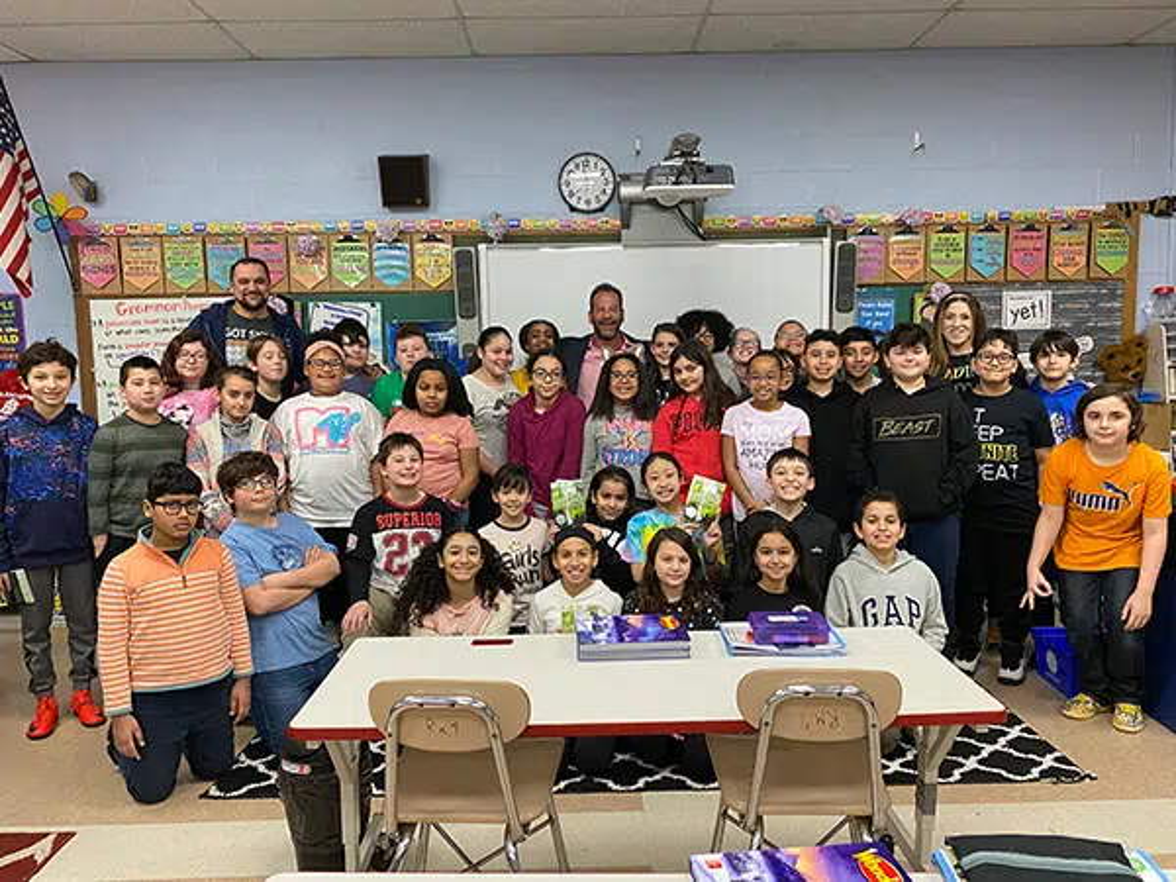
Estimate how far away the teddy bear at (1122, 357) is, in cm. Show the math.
Edges: (1132, 334), (1132, 386)
Physical span ≈ 29.4 cm
Apparent span = 386 − 334 = 52 px
Focal length ≈ 930 px
Distance from the camera = focal length × physical span / apparent span = 930 × 29.4 / 52 = 525.8 cm
